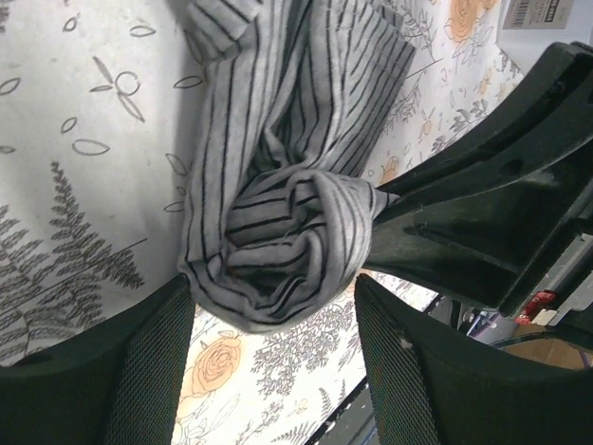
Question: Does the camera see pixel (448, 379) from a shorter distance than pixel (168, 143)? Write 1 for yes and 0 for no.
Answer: 1

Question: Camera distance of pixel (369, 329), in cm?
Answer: 12.4

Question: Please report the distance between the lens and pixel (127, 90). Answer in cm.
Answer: 11.4

